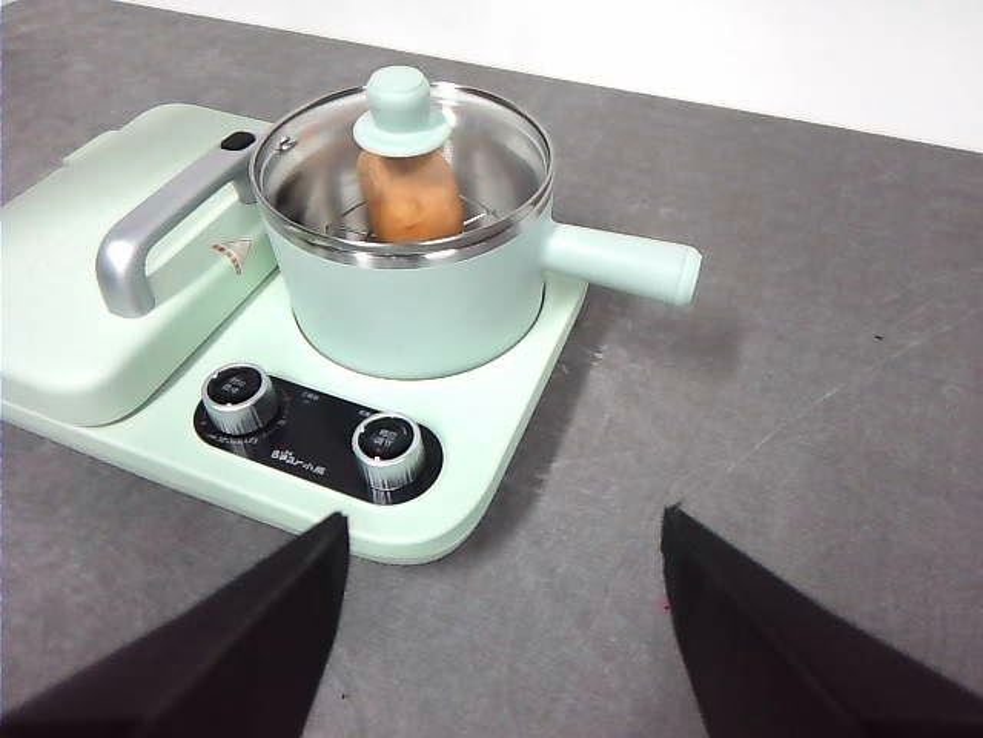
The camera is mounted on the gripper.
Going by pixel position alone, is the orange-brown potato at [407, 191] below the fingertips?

No.

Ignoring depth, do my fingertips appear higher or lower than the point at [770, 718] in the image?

Higher.

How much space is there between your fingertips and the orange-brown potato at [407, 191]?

About 27.1 centimetres.

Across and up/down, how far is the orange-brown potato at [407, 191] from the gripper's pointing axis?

Left by 5.0 centimetres, up by 2.7 centimetres.

